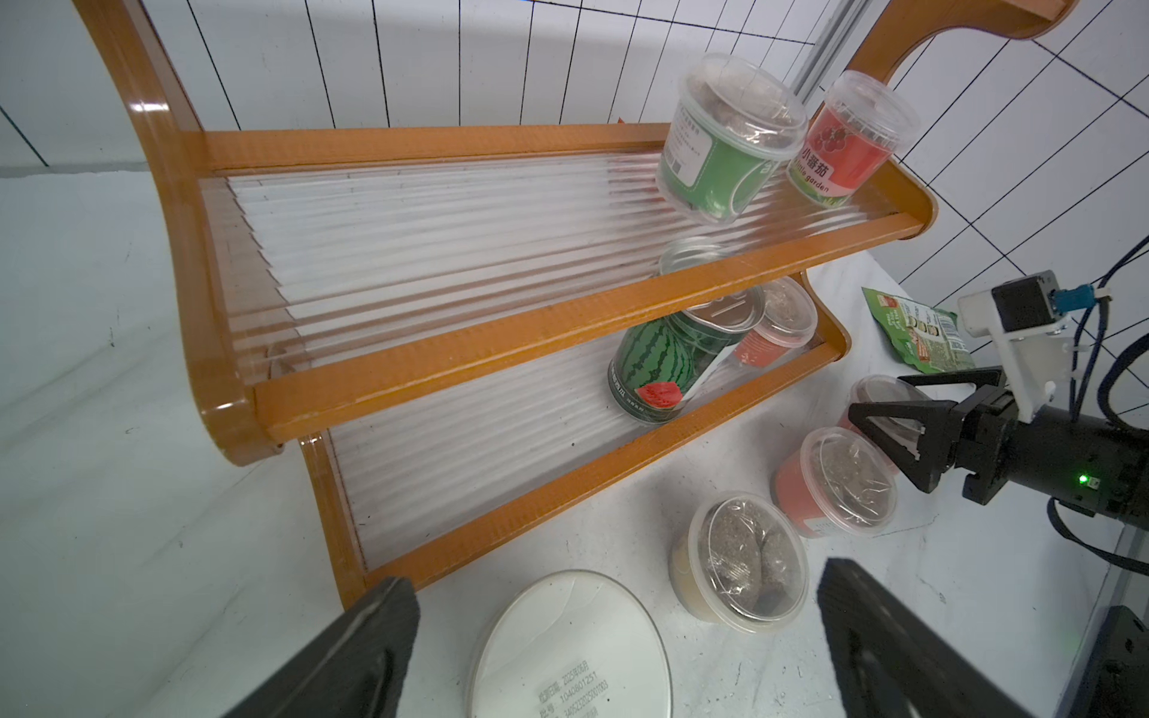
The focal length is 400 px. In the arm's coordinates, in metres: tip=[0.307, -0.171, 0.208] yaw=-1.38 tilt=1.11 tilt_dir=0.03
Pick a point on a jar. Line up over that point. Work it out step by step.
Jar: pixel (570, 647)
Where the gripper would land: (525, 621)
Gap right in the image ≈ 0.019 m
Gap up in the image ≈ -0.008 m
Image right, in the arm's axes = (cos(yaw), sin(yaw)) = (cos(-1.38), sin(-1.38)) = (0.190, -0.982)
Image up, in the arm's axes = (-sin(yaw), cos(yaw)) = (0.982, 0.190)
Move = gap right · image right + gap up · image up = 0.019 · (0.190, -0.982) + (-0.008) · (0.982, 0.190) = (-0.004, -0.020) m
New position = tip + move = (0.307, -0.171) + (-0.004, -0.020) = (0.303, -0.191) m
Distance to move = √((-0.004)² + (-0.020)²) = 0.02040 m
Lined up already (within 0.02 m)? 0.02040 ≥ 0.02, so no
